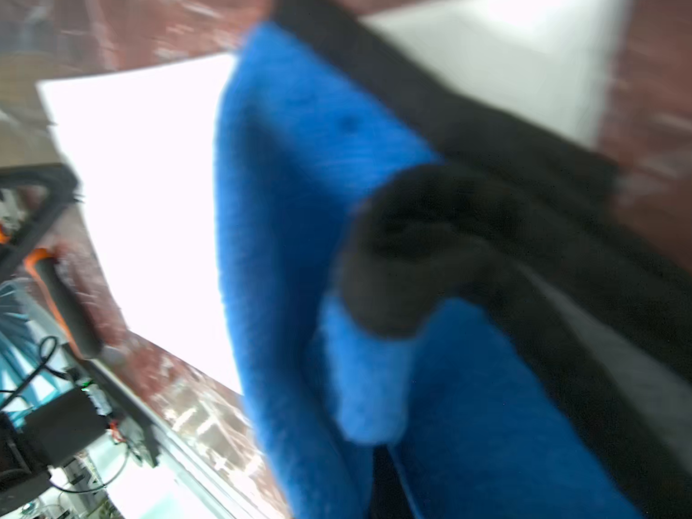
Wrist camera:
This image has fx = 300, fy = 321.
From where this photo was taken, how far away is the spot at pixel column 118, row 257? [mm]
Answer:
~210 millimetres.
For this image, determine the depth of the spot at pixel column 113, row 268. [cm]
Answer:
~22.3 centimetres.
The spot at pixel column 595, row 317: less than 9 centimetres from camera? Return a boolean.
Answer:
True
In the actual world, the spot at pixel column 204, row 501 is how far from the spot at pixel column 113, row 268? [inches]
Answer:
~9.0 inches.
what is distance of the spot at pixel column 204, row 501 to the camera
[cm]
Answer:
~30.1 centimetres.
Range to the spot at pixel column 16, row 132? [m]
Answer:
~0.240 metres.
